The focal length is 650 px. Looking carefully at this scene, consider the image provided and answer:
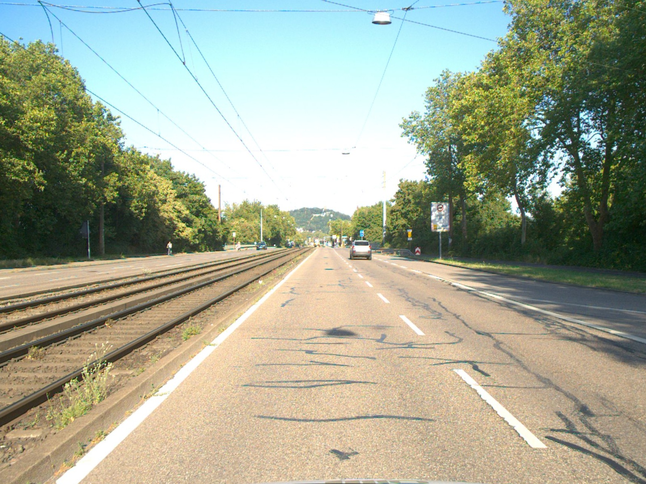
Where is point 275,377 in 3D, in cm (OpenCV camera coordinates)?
(-54, 147, 747)

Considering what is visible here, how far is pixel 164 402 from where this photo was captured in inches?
250

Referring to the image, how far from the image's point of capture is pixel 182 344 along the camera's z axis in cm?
976

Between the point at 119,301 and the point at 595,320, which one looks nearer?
the point at 595,320

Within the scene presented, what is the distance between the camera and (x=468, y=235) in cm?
6285

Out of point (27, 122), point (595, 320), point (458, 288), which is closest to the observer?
point (595, 320)

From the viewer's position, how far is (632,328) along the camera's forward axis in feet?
38.8

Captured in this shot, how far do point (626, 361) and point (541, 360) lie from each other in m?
1.11

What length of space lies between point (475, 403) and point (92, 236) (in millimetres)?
67261

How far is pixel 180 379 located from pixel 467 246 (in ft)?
186

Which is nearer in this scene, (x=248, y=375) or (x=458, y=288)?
(x=248, y=375)

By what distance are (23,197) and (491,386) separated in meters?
47.6

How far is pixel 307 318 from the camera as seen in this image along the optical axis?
43.6ft

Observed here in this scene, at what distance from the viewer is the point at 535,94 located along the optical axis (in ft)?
127

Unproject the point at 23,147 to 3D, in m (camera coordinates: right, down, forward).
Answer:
(-21.30, -6.46, 47.06)

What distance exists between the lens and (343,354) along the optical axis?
9.13 meters

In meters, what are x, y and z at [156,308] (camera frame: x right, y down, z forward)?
(-4.19, 1.60, 16.60)

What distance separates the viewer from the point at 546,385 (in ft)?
23.3

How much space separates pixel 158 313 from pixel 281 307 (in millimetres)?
2925

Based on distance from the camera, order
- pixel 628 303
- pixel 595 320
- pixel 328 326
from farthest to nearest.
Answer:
pixel 628 303, pixel 595 320, pixel 328 326

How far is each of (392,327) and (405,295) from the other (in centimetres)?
767

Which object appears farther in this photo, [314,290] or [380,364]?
[314,290]

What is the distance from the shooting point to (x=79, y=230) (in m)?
62.8
